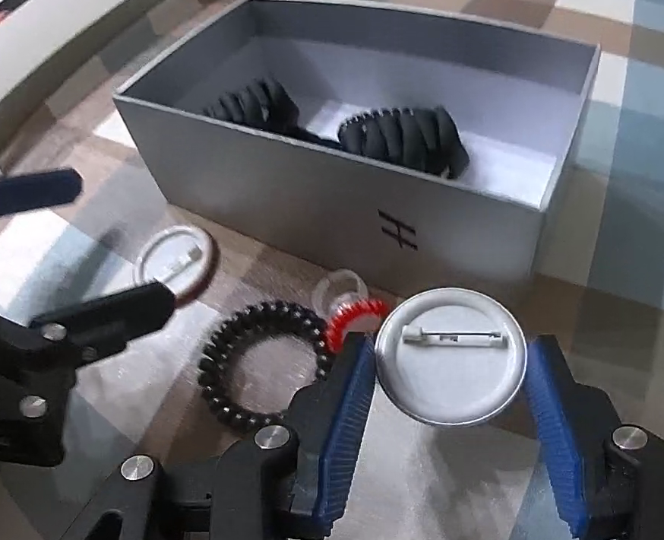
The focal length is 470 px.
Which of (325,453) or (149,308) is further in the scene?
(149,308)

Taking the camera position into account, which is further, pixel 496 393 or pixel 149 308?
pixel 149 308

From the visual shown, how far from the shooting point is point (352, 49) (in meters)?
0.210

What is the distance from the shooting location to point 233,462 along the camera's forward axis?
0.079 metres

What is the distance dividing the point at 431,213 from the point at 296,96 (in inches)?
6.35

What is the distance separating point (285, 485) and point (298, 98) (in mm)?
219

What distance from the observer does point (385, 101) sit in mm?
223

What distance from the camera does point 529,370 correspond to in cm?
11.0

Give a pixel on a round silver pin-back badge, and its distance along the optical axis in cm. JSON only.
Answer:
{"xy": [451, 358], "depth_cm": 12.4}

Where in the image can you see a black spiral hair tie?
[266, 364]

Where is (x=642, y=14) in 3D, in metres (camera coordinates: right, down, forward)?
(0.235, -0.203, 0.268)

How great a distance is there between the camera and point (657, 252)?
0.154m

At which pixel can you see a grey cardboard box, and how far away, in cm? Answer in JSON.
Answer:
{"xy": [355, 196], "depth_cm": 13.6}

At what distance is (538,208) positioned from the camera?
0.334ft

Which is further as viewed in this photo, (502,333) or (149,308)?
(149,308)

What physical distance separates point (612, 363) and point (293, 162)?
0.124 metres

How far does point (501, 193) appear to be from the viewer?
18.3 centimetres

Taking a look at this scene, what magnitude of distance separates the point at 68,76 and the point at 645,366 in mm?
430

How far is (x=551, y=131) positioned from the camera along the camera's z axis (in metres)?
0.180

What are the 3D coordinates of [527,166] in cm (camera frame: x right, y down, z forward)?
(8.5, -4.5, 18.9)
